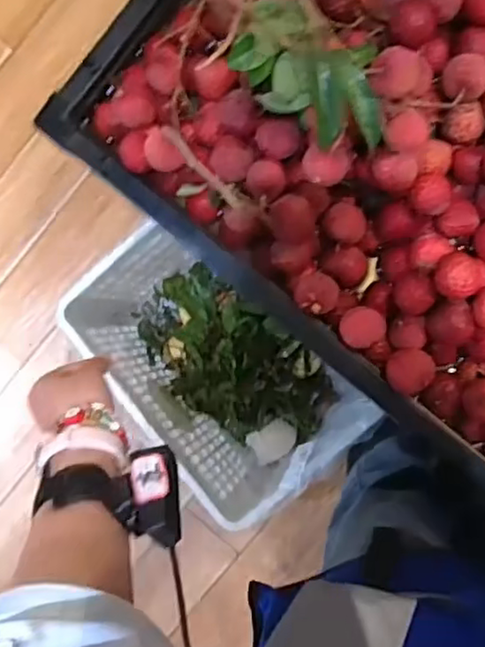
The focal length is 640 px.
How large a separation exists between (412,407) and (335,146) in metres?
0.203

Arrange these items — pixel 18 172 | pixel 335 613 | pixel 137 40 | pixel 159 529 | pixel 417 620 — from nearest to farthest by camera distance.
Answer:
1. pixel 335 613
2. pixel 417 620
3. pixel 159 529
4. pixel 137 40
5. pixel 18 172

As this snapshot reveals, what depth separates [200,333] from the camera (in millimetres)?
1100

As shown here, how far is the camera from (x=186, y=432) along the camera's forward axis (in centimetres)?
110.5

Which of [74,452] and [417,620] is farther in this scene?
[74,452]

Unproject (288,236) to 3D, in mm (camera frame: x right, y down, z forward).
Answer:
(35, -64, 463)

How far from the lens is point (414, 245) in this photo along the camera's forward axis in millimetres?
465

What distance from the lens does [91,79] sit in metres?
0.523

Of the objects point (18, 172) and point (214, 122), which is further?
point (18, 172)

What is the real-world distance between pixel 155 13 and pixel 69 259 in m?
0.880

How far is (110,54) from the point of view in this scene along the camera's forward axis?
51.7 centimetres

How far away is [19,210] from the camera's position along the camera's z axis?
4.413ft

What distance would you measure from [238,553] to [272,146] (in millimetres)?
944

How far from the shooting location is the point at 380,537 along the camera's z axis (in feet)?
1.853

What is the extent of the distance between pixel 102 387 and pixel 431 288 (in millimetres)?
279

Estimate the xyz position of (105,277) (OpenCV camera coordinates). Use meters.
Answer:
(-0.215, -0.075, 1.058)

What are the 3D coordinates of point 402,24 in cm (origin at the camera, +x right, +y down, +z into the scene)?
(10.7, -20.0, 41.3)

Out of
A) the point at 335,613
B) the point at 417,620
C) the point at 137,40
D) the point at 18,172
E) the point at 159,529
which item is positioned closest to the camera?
the point at 335,613

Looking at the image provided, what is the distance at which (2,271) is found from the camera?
133.9 centimetres

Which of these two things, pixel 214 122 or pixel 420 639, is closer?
pixel 420 639

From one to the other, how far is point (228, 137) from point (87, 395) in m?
0.229

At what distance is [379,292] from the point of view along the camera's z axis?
1.613 ft

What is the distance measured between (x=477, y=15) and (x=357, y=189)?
15.1 cm
